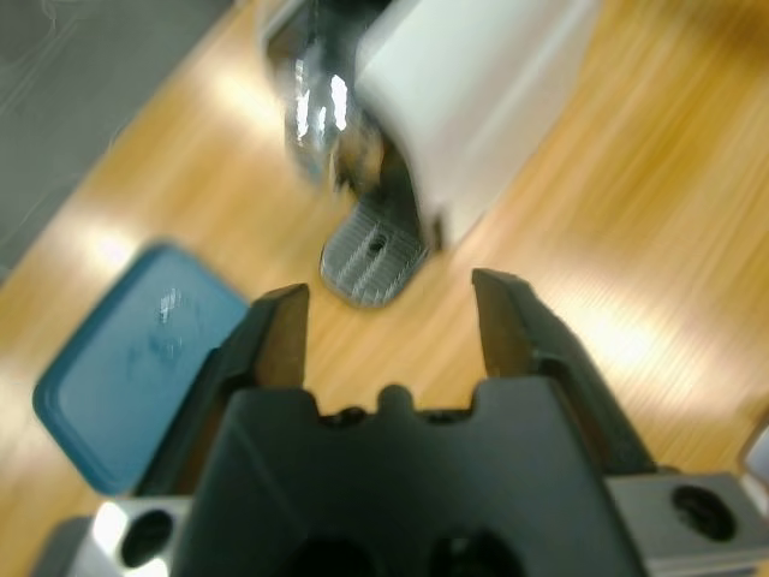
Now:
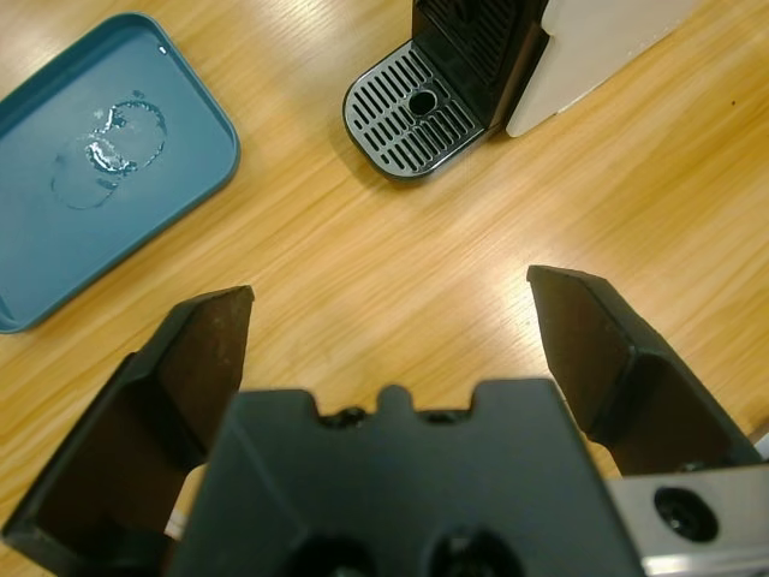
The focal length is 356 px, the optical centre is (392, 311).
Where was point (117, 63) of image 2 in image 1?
[155, 274]
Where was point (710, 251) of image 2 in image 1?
[652, 282]
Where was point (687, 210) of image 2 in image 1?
[619, 255]
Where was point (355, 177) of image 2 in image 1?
[341, 310]
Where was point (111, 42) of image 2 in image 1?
[147, 260]
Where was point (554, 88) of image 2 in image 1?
[467, 211]
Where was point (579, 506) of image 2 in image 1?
on the gripper
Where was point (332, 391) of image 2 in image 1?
hidden
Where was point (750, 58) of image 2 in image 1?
[637, 107]
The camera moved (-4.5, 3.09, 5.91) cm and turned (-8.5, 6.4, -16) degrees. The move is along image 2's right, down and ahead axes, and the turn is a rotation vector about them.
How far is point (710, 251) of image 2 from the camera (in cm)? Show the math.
Match in image 1: (652, 282)
Lens distortion: small
Without the rotation = (652, 282) rotated by (8.5, -6.4, 16) degrees = (603, 296)
Shift in x = 603 − 710 = -107 px
Pixels from centre = 603 − 392 = 211 px
Depth = (focal length × move right − pixels from centre × move ahead) / shift = (356 × (-4.5) − 211 × 5.91) / (-107) = (-1602 − 1247.01) / (-107) = -2849.01 / (-107) = 26.6 cm
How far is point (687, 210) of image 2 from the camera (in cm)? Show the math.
Match in image 1: (619, 255)
Lens distortion: small
Without the rotation = (619, 255) rotated by (8.5, -6.4, 16) degrees = (584, 263)
Shift in x = 584 − 687 = -103 px
Pixels from centre = 584 − 392 = 192 px
Depth = (focal length × move right − pixels from centre × move ahead) / shift = (356 × (-4.5) − 192 × 5.91) / (-103) = (-1602 − 1134.72) / (-103) = -2736.72 / (-103) = 26.6 cm
